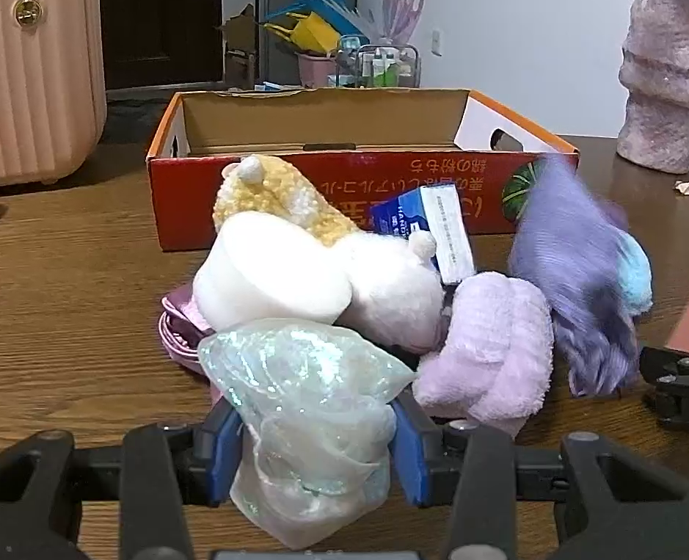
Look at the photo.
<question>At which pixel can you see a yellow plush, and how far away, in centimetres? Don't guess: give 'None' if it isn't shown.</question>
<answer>(279, 198), 27 cm</answer>
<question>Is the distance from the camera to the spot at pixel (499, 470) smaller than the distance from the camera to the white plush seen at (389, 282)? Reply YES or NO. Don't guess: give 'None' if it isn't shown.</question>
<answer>YES</answer>
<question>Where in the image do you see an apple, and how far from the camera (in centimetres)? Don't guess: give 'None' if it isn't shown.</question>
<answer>None</answer>
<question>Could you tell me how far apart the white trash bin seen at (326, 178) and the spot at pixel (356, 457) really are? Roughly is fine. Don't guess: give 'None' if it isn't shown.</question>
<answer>None</answer>
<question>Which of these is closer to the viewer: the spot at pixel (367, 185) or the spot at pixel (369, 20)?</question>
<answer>That would be the spot at pixel (367, 185).</answer>
